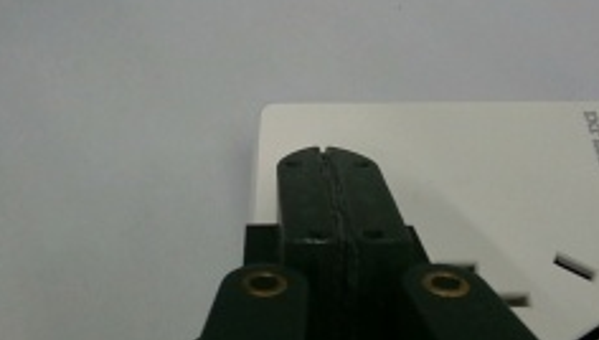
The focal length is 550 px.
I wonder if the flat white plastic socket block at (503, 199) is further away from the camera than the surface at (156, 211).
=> no
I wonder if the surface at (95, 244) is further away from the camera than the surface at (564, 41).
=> no
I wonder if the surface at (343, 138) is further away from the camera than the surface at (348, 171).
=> yes
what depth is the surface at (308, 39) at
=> around 0.176 metres
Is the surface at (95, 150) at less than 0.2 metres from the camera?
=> yes
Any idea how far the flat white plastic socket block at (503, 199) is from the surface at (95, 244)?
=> around 0.101 metres
